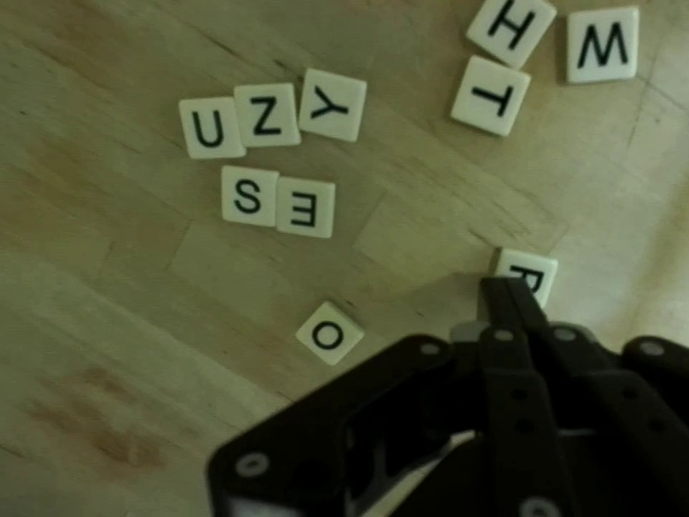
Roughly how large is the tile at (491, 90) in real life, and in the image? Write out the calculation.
True size ≈ 1.8 cm
Edge pixels: (479, 127), (501, 65)
Size in pixels = √((501 - 479)² + (127 - 65)²) = 66 px
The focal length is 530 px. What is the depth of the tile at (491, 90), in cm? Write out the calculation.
Distance from the camera = focal length · true size / size in pixels = 530 · 1.8 / 66 = 14.5 cm
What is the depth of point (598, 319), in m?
0.181
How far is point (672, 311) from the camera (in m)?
0.177
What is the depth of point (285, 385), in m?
0.203
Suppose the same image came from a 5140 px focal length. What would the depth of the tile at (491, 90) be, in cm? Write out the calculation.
Distance from the camera = focal length · true size / size in pixels = 5140 · 1.8 / 66 = 140.2 cm
